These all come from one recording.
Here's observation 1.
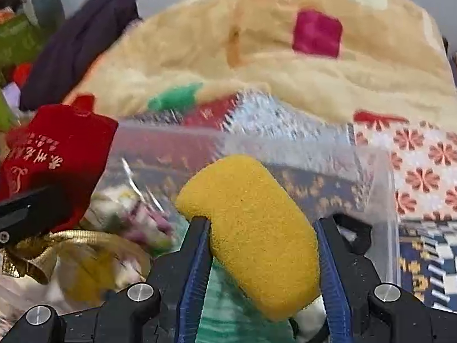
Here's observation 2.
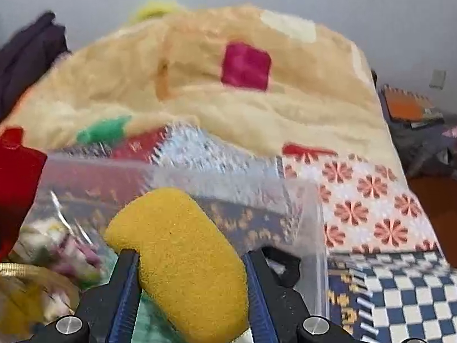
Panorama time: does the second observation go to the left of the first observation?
No

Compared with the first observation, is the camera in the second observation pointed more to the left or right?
Right

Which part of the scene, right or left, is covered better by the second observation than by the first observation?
Right

